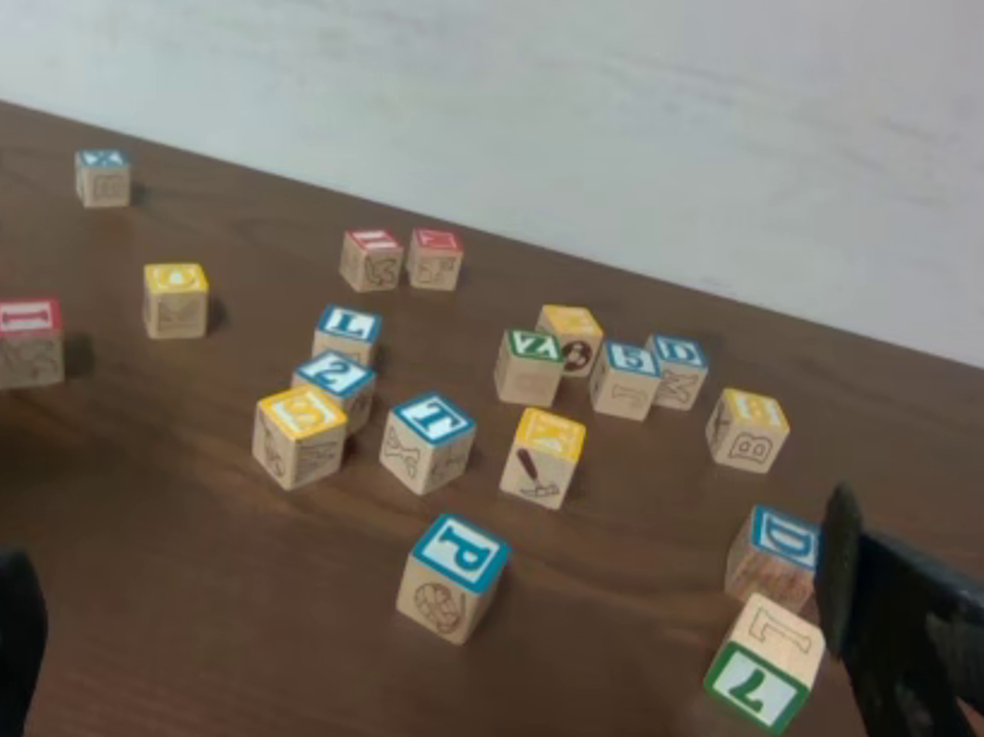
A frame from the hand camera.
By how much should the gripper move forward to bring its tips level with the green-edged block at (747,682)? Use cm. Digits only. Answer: 13.4
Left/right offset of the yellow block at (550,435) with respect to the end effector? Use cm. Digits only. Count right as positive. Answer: +5.8
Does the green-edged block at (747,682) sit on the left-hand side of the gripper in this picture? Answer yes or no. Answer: no
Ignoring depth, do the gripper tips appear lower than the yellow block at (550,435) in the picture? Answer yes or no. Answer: yes
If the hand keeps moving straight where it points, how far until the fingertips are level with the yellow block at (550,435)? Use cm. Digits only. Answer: 23.7
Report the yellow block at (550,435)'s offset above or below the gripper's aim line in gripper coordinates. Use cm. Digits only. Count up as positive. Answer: -12.4
